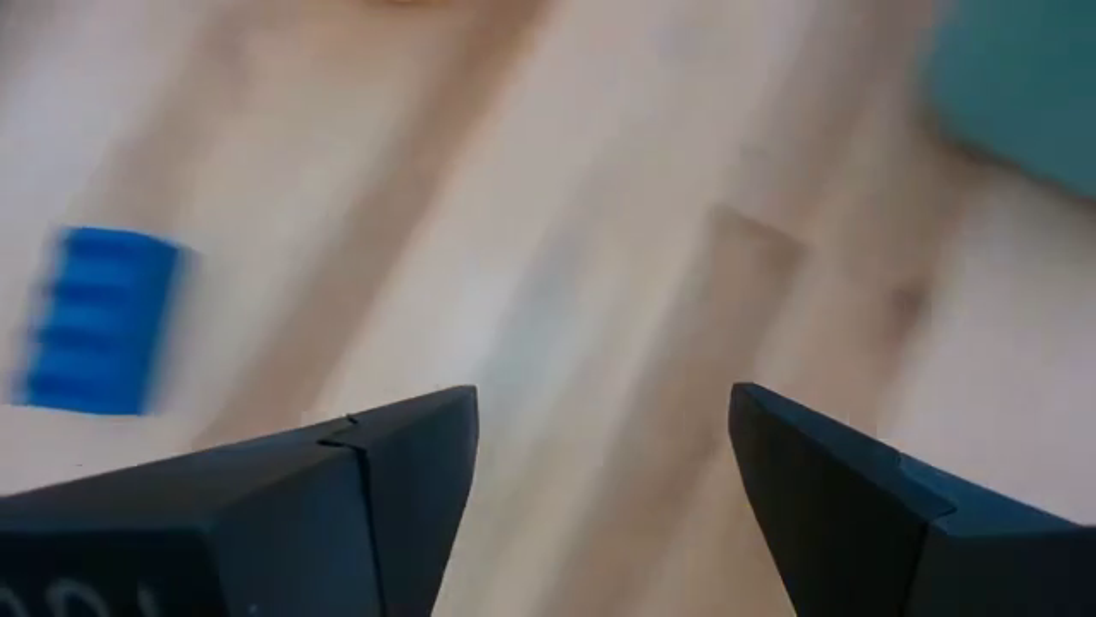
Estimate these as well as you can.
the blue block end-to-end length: 66 mm.
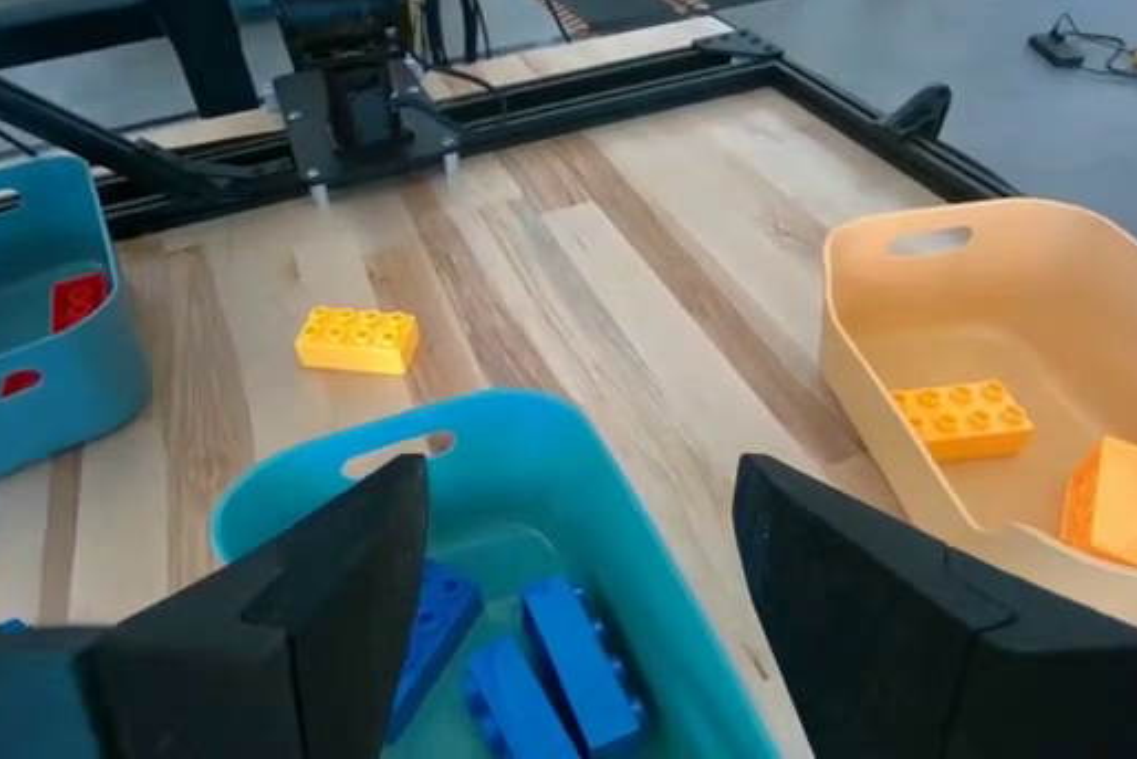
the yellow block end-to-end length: 69 mm.
